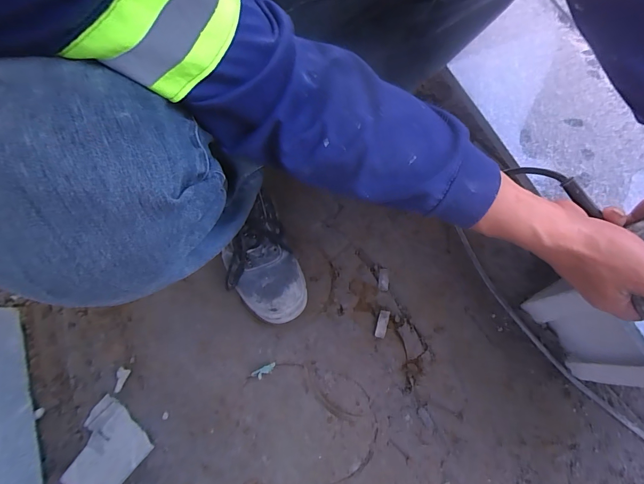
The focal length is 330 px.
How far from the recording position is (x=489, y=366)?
0.522 meters

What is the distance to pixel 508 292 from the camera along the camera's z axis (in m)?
0.566

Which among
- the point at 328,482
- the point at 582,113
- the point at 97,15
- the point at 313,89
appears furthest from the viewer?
the point at 328,482

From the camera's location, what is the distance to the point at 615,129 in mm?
431

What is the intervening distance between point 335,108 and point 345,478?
524 mm

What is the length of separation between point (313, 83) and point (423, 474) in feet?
1.824

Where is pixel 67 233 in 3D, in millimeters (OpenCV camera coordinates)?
(-107, -3, 145)

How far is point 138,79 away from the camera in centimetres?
18.0

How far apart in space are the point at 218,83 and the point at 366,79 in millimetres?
131

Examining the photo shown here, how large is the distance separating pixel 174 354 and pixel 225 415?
129 mm

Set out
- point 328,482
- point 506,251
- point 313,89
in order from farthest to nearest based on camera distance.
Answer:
point 506,251 → point 328,482 → point 313,89

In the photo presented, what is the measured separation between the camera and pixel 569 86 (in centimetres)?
45.7

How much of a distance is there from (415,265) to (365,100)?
0.374 m

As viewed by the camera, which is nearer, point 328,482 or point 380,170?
point 380,170

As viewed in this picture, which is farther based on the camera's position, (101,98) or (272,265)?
(272,265)

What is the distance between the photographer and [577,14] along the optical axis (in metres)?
0.240

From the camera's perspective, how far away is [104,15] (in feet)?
0.523

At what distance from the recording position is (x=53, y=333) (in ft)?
1.866

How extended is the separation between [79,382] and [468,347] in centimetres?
63.1

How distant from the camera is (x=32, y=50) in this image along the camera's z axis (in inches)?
6.24

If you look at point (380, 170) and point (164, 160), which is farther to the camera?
point (380, 170)

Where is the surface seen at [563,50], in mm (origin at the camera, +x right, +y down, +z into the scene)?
(355, -279, 481)

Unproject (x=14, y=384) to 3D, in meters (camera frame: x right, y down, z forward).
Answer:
(-0.465, 0.217, 0.520)
